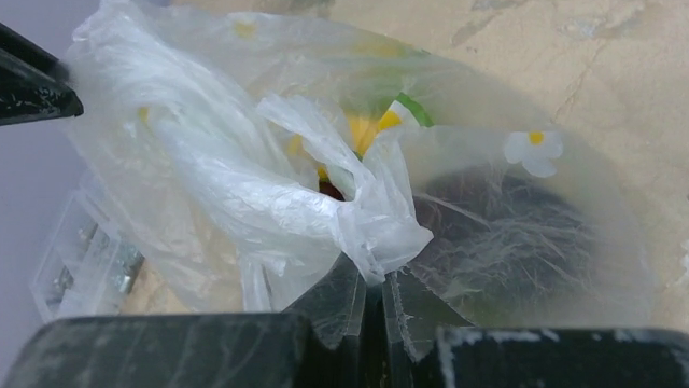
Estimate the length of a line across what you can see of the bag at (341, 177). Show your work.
True size ≈ 26.2 cm
Edges: (70, 136), (630, 222)
Size in pixels = sqrt((630 - 70)^2 + (222 - 136)^2) = 567 px
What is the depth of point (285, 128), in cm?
17.2
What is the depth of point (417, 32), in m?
0.35
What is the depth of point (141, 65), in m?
0.20
